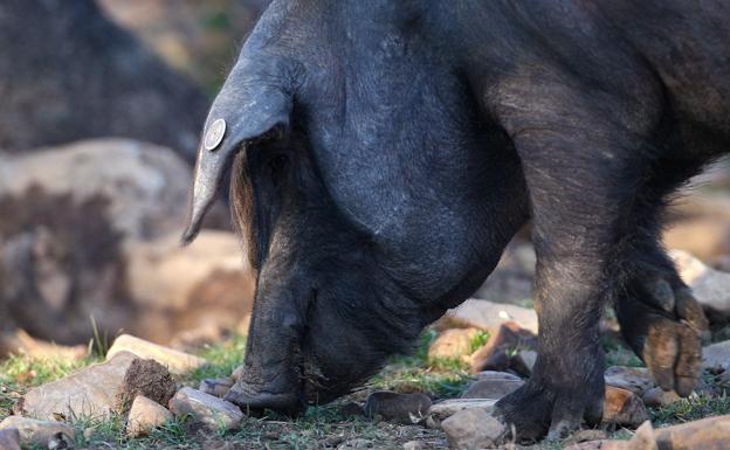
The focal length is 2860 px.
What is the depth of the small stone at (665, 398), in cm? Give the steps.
Edges: (642, 398), (683, 398)
Actual size ≈ 12.9 cm
Size in pixels = 683 - 642 = 41 px
Distance from the camera = focal length · actual size / size in pixels = 2860 · 12.9 / 41 = 899.9 cm
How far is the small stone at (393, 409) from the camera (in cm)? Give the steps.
Edges: (363, 405), (429, 409)
Actual size ≈ 20.0 cm
Size in pixels = √((429 - 363)² + (409 - 405)²) = 66 px
Distance from the camera = focal length · actual size / size in pixels = 2860 · 20.0 / 66 = 866.7 cm
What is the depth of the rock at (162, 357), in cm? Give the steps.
Edges: (111, 345), (203, 365)
Actual size ≈ 35.6 cm
Size in pixels = √((203 - 111)² + (365 - 345)²) = 94 px
Distance from the camera = focal length · actual size / size in pixels = 2860 · 35.6 / 94 = 1083.1 cm
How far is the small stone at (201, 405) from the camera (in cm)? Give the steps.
Edges: (171, 397), (240, 424)
Actual size ≈ 21.5 cm
Size in pixels = √((240 - 171)² + (424 - 397)²) = 74 px
Distance from the camera = focal length · actual size / size in pixels = 2860 · 21.5 / 74 = 830.9 cm
